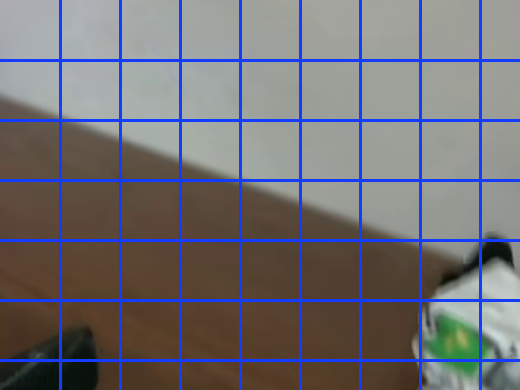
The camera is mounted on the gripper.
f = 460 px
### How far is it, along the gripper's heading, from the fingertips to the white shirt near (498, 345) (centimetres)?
21.5cm

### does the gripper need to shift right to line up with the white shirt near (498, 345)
yes

